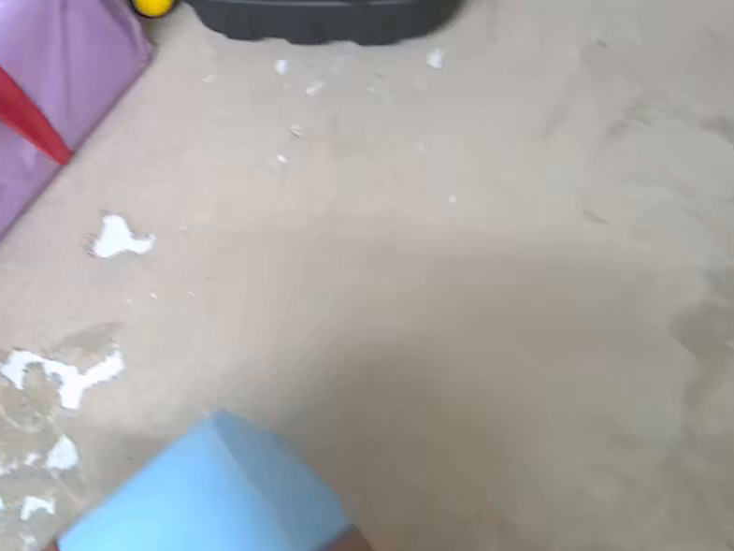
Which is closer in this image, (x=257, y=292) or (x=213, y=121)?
(x=257, y=292)

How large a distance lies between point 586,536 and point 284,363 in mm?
121

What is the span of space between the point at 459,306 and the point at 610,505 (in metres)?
0.082

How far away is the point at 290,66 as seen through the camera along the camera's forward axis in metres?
0.311

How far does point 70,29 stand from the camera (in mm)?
270

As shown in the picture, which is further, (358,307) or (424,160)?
(424,160)

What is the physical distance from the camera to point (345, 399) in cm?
24.8

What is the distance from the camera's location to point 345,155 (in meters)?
0.289

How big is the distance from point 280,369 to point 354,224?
0.066 metres

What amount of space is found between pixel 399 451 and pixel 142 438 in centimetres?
10.7

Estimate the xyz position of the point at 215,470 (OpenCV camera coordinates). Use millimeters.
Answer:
(-41, 49, 163)

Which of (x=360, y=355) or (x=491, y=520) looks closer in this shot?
(x=491, y=520)

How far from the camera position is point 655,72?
286 millimetres

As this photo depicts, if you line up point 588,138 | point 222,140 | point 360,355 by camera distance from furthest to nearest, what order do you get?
point 222,140 > point 588,138 > point 360,355

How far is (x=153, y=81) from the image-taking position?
12.53 inches

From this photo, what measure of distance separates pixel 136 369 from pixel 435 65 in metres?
0.183

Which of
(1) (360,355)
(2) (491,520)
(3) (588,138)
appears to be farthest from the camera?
(3) (588,138)

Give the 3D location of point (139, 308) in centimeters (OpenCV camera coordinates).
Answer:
(-10.4, 1.4, 27.3)

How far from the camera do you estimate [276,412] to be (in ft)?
0.818

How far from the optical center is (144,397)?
25.7 cm

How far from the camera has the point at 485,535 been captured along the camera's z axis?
0.226 m

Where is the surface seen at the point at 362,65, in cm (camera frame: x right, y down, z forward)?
(-0.5, -8.9, 30.6)

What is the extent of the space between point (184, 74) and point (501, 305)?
0.188m
